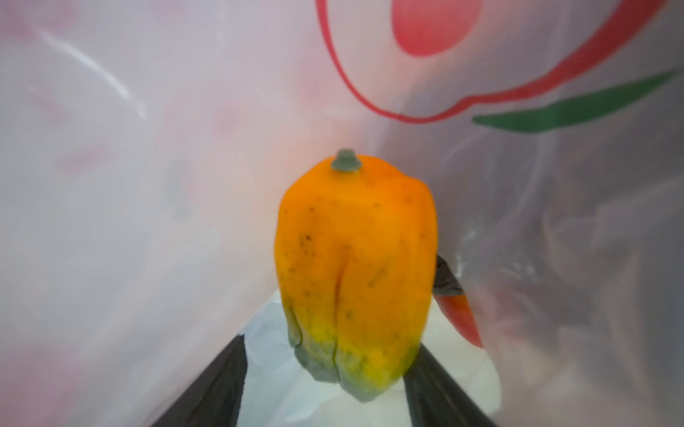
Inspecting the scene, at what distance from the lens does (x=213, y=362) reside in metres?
0.075

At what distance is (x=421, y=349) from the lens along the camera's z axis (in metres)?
0.069

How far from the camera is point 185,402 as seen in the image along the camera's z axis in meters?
0.061

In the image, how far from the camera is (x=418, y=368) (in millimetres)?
69

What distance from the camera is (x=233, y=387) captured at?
80 mm

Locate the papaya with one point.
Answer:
(355,259)

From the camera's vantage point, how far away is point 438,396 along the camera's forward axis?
2.67 inches
